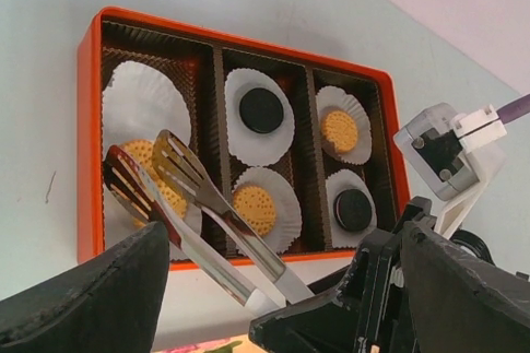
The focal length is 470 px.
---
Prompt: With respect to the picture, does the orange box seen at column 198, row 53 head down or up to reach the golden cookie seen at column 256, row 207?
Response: down

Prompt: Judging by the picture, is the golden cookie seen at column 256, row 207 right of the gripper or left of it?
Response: left

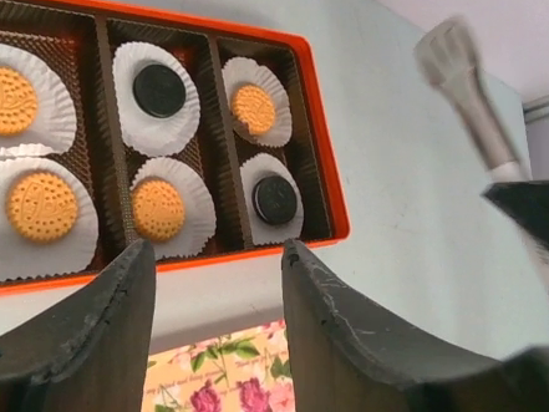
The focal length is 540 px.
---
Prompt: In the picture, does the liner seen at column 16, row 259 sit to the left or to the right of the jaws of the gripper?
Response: left

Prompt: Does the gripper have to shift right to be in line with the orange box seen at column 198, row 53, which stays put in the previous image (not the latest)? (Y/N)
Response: N

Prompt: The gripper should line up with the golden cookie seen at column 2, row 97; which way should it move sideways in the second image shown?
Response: left

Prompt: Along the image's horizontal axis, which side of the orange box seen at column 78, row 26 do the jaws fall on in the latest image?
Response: right

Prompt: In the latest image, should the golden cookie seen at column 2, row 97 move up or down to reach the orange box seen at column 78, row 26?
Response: up

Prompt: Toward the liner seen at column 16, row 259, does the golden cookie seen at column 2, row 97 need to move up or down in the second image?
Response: down

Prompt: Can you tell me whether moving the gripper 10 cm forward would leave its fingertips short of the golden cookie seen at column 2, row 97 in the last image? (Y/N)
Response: Y

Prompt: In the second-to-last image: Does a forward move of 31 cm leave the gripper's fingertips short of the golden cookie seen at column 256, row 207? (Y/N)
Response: N

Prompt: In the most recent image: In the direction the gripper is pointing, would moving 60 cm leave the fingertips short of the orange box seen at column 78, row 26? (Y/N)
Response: N

